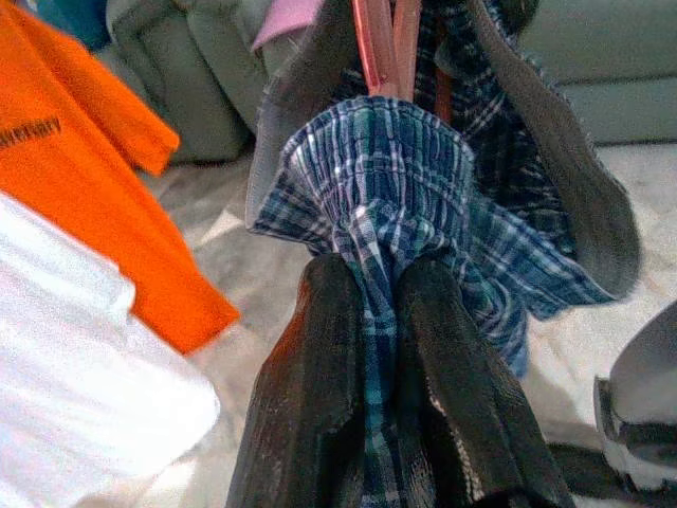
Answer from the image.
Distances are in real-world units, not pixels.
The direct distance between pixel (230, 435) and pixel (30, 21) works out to 75.0 cm.
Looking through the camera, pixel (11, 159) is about 62.5 cm away.
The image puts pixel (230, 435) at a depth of 84.3 cm.
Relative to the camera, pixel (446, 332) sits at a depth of 6.7 cm.
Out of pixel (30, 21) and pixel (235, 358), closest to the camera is pixel (30, 21).
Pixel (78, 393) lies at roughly 69.1 cm from the camera.
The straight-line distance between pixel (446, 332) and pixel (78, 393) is 79.9 cm.
